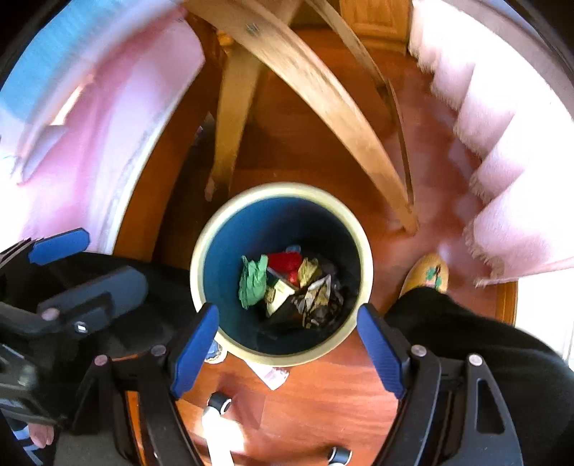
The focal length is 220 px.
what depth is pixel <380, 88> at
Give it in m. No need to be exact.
Measured from the camera, pixel <380, 88> is 0.45 m away.
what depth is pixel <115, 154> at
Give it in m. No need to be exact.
Measured from the camera, pixel <115, 154> is 0.27 m away.
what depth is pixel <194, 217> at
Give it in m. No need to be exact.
Measured from the camera, pixel <194, 217> is 0.61 m away.
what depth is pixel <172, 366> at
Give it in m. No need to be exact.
Measured from the camera, pixel <172, 366> is 0.06 m away.
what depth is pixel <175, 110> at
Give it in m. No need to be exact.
Measured from the camera, pixel <175, 110> is 0.39 m away.
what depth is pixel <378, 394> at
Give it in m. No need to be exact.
Measured from the camera, pixel <378, 394> is 0.40 m away.
